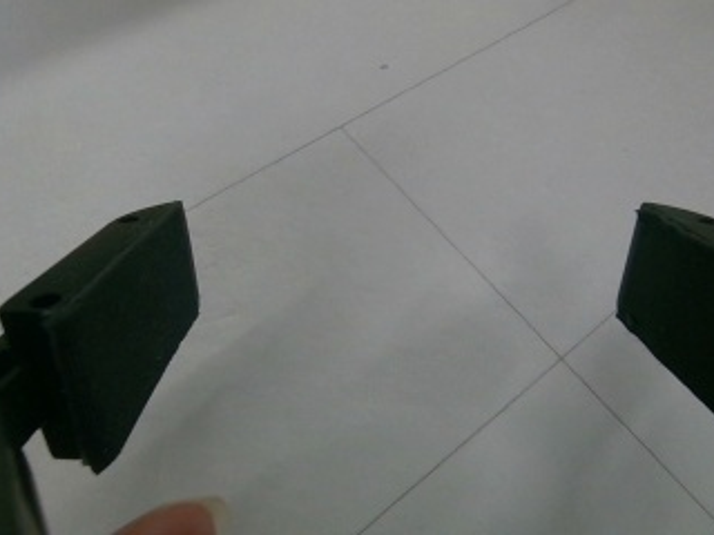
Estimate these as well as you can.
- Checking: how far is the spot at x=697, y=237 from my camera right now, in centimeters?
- approximately 6.0 centimeters
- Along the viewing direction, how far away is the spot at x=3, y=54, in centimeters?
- approximately 16.8 centimeters
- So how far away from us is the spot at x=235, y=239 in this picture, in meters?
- approximately 0.132 meters
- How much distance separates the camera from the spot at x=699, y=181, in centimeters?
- approximately 14.0 centimeters
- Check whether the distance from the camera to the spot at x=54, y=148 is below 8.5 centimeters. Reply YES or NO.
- NO
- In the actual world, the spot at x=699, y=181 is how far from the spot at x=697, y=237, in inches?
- approximately 4.0 inches
